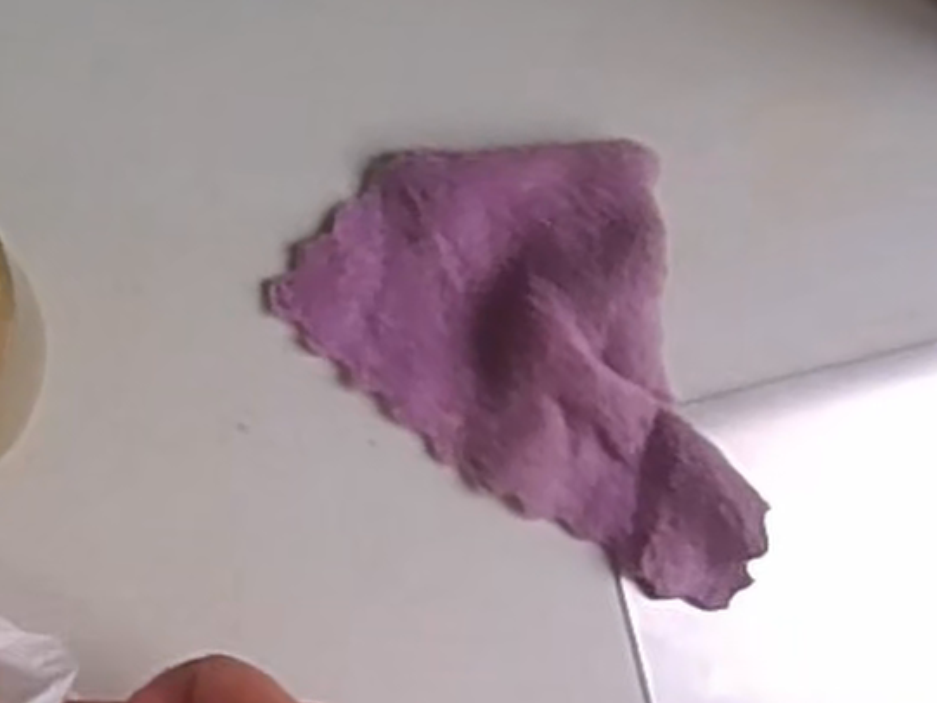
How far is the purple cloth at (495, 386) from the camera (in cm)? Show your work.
Edge pixels: (349, 191), (768, 547)
Physical size ≈ 17.7 cm
Size in the image = √((768 − 349)² + (547 − 191)²) = 550 px
Focal length ≈ 1360 px
Depth = focal length × physical size ÷ size in the image = 1360 × 17.7 ÷ 550 = 43.8 cm
